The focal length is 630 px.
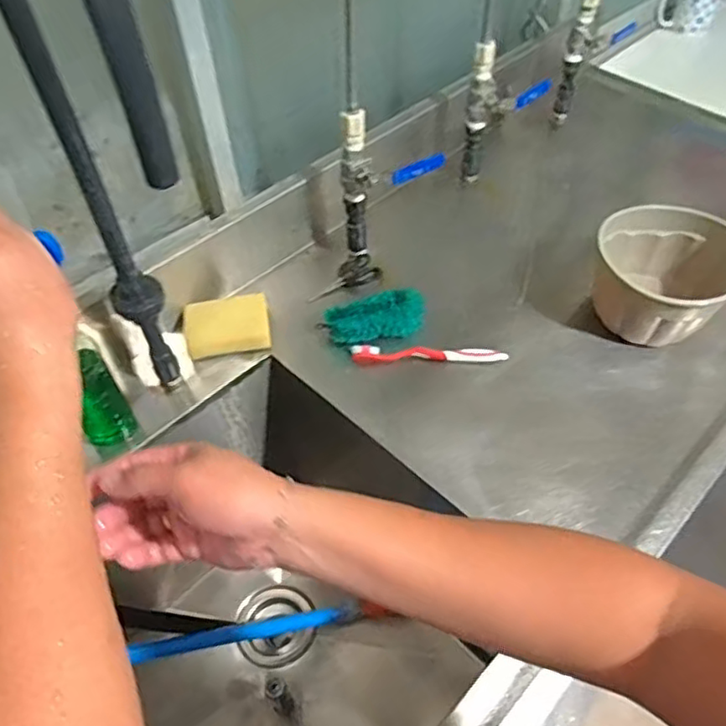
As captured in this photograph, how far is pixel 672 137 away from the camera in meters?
1.139

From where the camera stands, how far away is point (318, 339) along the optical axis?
0.785 m

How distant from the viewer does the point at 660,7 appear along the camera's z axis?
53.91 inches

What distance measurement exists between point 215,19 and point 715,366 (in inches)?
28.71

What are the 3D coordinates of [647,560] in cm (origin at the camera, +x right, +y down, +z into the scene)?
(16.0, 11.2, 34.0)

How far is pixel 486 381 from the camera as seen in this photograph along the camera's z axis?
0.751 meters

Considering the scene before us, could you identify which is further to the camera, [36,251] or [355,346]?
[355,346]

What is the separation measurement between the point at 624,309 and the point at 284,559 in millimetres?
559

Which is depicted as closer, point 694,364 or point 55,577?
point 55,577

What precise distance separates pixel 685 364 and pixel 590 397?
5.53 inches

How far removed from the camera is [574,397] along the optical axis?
0.761 metres

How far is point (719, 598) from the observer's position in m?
0.313

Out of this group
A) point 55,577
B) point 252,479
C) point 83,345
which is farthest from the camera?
point 83,345

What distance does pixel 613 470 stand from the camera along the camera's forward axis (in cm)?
68.9

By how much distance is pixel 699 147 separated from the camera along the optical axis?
111.5cm

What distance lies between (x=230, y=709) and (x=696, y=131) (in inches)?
47.28

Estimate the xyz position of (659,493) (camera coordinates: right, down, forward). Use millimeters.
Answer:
(321, 142, 657)

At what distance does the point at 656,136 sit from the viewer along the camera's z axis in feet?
3.809

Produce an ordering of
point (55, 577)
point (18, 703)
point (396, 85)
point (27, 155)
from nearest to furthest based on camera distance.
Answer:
point (18, 703), point (55, 577), point (27, 155), point (396, 85)

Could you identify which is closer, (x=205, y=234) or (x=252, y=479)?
(x=252, y=479)

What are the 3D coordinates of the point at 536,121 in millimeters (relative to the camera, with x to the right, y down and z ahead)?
(310, -421, 1132)

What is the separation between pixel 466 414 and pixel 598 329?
0.226 m

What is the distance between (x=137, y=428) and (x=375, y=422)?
0.277 meters
